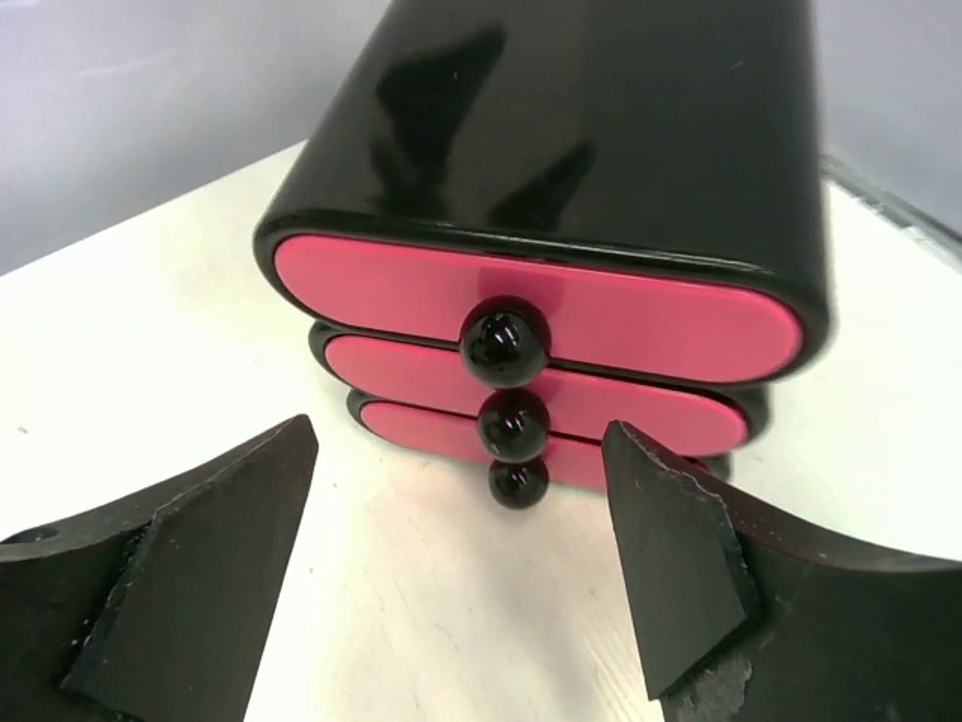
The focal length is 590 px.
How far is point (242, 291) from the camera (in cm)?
42.2
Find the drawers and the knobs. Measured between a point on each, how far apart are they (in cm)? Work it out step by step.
Drawers: pixel (632, 322), depth: about 19.0 cm
Knobs: pixel (517, 485), depth: about 28.0 cm
Offset in the image plane: about 7.7 cm
Depth offset = 28.0 - 19.0 = 9.0 cm
Distance = sqrt(offset in the image plane^2 + depth offset^2) = sqrt(7.7^2 + 9.0^2) = 11.8 cm
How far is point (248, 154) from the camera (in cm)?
53.7
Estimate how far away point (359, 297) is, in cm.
21.7
